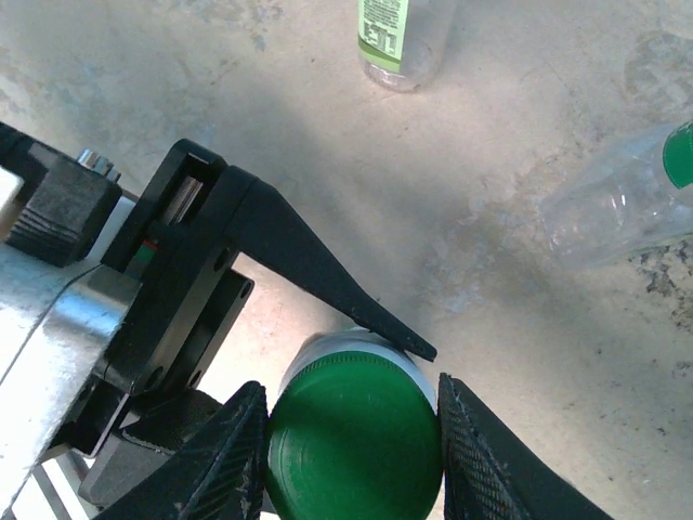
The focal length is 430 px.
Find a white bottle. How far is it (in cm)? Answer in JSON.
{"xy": [629, 203], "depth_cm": 21.4}
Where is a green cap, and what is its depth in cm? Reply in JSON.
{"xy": [354, 428], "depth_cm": 8.9}
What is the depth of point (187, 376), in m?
0.160
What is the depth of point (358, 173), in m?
0.320
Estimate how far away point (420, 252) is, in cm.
30.6
